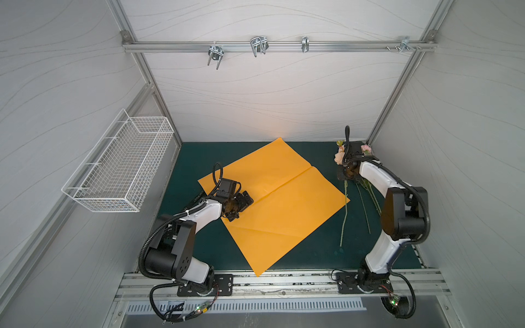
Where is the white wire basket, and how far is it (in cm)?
(119, 172), 70.0 cm
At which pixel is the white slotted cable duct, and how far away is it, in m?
(236, 305), 0.715 m
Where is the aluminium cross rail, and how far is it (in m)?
(125, 46), 0.781 m
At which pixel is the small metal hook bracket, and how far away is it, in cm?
(305, 47), 79.6 cm
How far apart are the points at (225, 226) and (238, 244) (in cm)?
9.9
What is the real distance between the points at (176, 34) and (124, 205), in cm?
68.9
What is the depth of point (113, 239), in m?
0.717
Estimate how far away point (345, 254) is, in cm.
83.7
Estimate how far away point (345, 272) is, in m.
0.775
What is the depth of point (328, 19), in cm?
76.9
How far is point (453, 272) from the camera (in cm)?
73.0
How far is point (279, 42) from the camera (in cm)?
81.8
